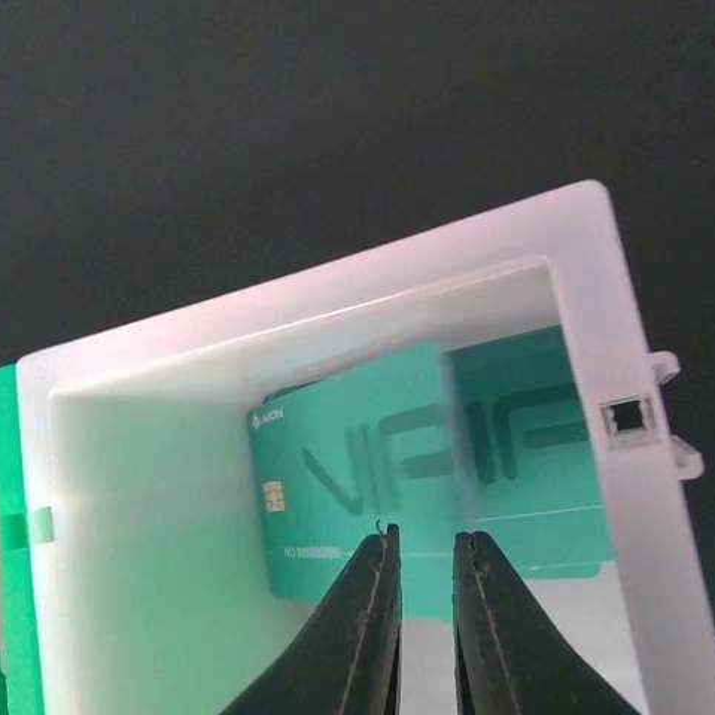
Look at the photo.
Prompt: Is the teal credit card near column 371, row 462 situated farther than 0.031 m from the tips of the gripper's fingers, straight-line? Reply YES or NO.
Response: YES

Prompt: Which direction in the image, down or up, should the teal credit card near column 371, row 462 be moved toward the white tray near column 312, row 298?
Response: up

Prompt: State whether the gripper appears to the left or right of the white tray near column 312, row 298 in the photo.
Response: right

